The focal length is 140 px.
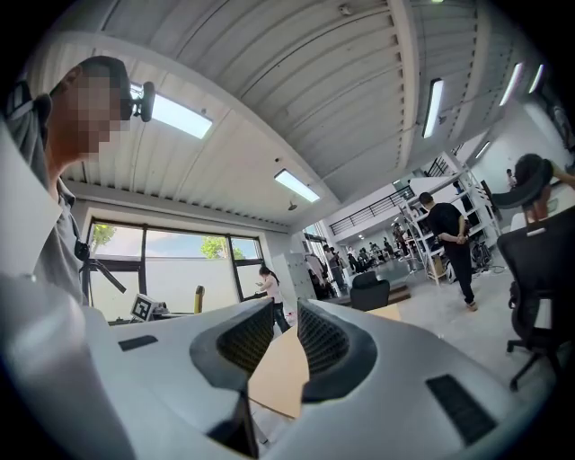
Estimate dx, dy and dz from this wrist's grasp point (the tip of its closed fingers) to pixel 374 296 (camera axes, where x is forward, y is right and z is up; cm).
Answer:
(113.1, 95.0, -64.5)

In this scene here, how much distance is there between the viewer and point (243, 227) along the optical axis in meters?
3.118

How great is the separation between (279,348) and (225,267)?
225.0cm

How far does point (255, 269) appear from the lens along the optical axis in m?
3.299

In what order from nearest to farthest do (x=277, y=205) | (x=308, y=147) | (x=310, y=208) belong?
(x=308, y=147) < (x=277, y=205) < (x=310, y=208)

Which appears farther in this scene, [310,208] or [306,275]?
[310,208]

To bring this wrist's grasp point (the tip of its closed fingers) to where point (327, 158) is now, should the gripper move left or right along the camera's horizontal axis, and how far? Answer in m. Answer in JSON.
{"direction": "right", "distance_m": 0.719}

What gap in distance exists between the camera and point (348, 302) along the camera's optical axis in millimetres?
3162

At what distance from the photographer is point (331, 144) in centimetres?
186.5

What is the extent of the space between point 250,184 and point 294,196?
1.091 metres

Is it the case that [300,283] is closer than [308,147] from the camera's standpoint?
No

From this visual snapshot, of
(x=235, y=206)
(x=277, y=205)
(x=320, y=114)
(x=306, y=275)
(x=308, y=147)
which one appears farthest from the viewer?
(x=306, y=275)

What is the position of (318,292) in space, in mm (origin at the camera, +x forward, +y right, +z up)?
(4034, 1009, -1905)

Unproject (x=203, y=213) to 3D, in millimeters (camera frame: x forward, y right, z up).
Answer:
(2315, -1557, 353)

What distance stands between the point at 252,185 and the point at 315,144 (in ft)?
4.099

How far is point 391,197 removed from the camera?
4.355m

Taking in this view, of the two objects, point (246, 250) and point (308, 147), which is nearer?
point (308, 147)

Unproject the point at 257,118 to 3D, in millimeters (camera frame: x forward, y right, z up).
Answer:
(1096, -286, 1124)

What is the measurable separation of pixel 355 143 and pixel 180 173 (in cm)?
275.8

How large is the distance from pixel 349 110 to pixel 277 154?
1176 millimetres

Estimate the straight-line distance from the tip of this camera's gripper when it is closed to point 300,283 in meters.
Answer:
3.341

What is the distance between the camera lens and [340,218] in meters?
5.412

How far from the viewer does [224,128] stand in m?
1.235

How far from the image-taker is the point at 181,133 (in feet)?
3.511

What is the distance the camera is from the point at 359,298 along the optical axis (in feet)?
4.543

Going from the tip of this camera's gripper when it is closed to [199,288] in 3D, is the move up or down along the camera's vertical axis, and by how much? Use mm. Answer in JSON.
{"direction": "down", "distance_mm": 126}

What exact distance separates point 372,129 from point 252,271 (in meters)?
3.764
